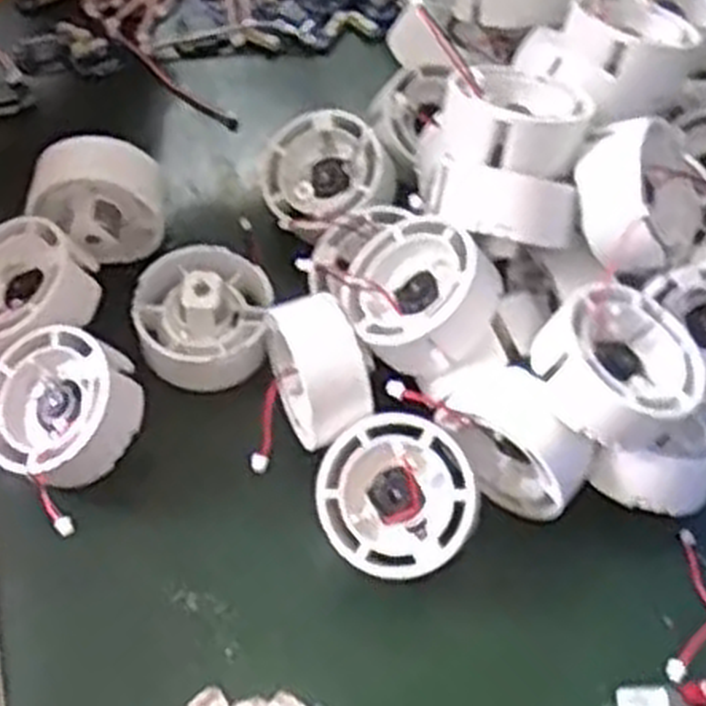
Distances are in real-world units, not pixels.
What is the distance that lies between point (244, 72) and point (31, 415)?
226mm

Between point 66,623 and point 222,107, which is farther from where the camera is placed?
point 222,107

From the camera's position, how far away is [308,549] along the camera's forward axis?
39.2 centimetres

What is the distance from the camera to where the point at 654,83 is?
42.4cm

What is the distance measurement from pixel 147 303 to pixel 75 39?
175 mm

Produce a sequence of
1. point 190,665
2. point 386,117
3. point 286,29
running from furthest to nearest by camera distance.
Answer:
point 286,29, point 386,117, point 190,665

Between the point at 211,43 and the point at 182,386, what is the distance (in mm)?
207

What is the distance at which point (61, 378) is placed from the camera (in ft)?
1.268

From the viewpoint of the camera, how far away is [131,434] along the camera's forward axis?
381mm

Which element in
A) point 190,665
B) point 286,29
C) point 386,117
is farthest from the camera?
point 286,29

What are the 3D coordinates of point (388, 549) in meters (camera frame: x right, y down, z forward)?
(0.012, 0.069, 0.370)

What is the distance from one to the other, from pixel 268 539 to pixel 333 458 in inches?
1.75

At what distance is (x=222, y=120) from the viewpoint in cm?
50.0

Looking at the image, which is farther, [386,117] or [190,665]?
[386,117]

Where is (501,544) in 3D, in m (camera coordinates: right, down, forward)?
(0.055, 0.071, 0.394)

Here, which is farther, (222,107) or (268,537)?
(222,107)

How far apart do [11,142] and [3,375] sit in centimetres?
15.3

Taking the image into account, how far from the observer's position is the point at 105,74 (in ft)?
1.683

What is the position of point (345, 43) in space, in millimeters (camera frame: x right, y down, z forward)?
(-4, -162, 535)

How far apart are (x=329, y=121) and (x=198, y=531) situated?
0.184 meters

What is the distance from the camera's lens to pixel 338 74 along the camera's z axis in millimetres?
530

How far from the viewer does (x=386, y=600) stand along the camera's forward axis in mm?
389

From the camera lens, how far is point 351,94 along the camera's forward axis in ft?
1.732
